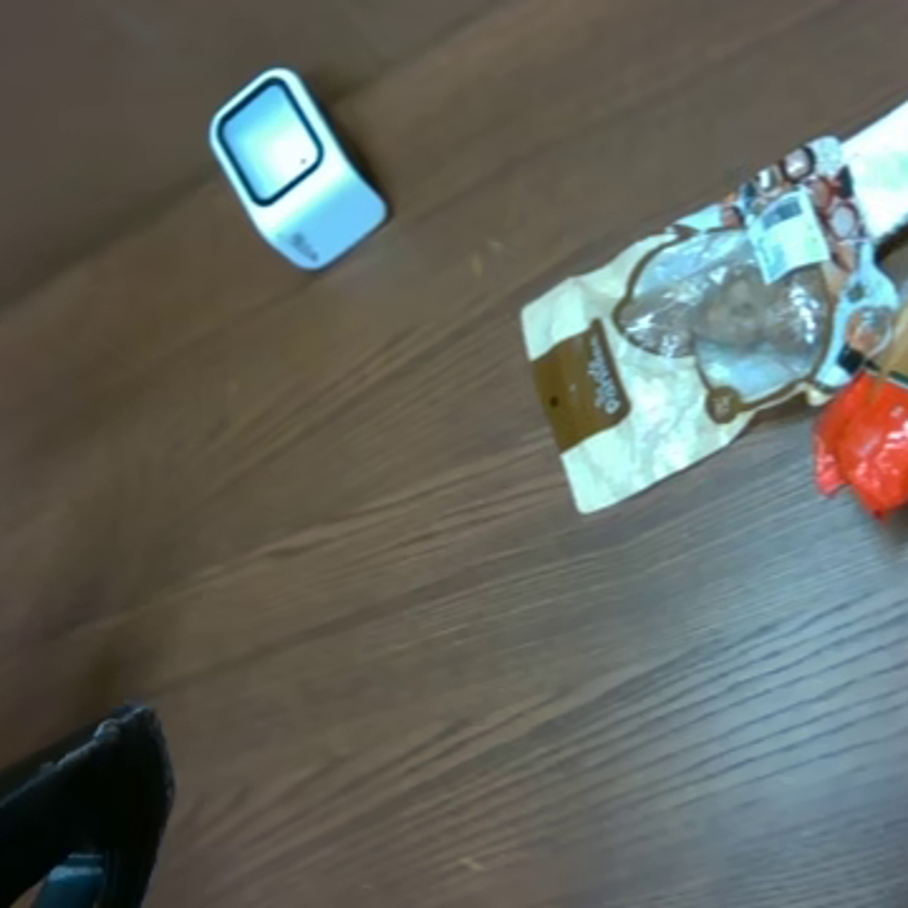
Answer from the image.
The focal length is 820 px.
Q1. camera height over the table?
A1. 47.1 cm

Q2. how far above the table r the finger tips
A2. 38.0 cm

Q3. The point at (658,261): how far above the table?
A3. 2.6 cm

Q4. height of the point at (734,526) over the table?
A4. 0.0 cm

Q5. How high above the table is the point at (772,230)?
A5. 3.9 cm

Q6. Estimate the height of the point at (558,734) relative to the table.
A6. 0.0 cm

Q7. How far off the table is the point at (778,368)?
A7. 2.3 cm

